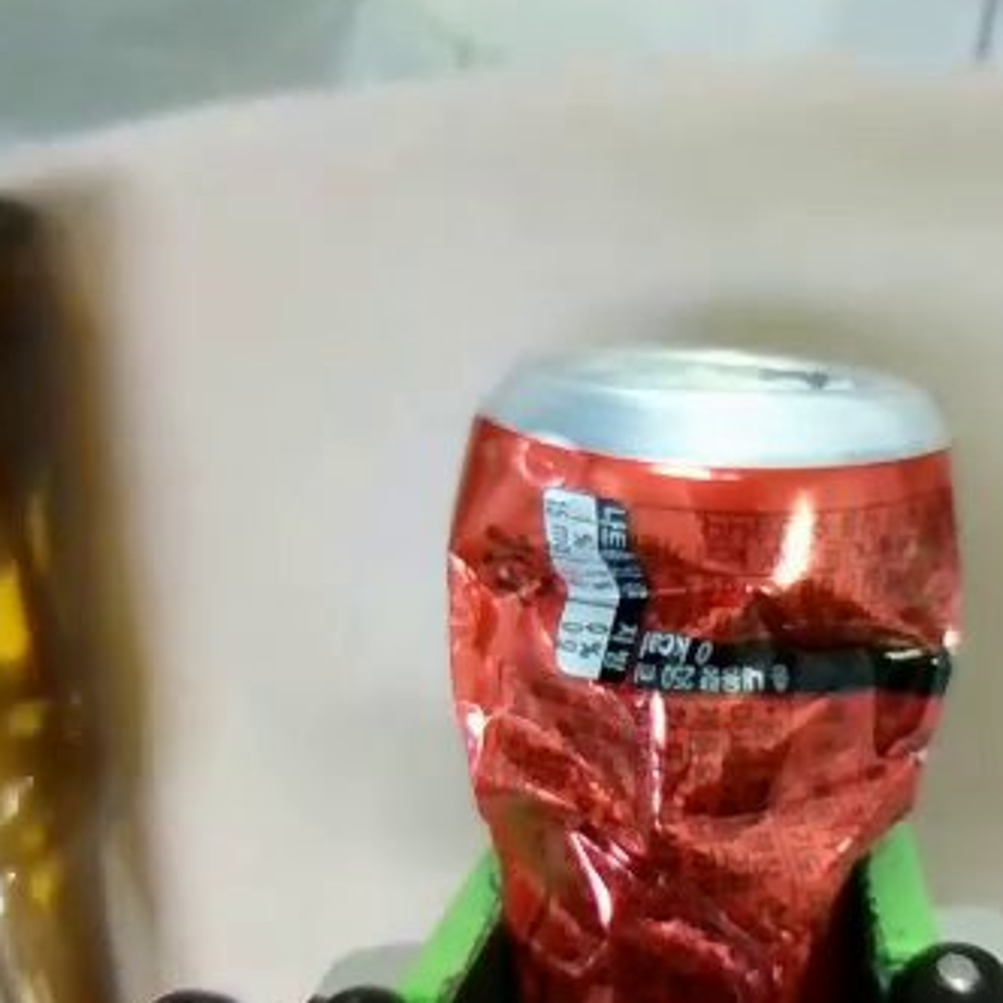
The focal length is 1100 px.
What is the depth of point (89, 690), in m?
0.20
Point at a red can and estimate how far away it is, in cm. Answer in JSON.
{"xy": [705, 554], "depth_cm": 11.0}
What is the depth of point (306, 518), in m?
0.20
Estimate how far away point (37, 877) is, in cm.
18.0
